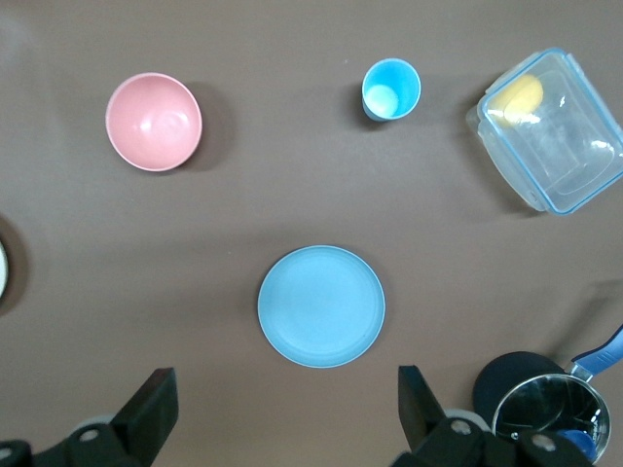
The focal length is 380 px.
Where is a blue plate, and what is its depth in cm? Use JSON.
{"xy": [321, 305], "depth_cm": 61.3}
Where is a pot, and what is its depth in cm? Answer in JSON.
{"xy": [544, 413], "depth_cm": 60.0}
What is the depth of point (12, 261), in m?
0.614
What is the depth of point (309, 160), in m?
0.588
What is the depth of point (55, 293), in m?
0.620
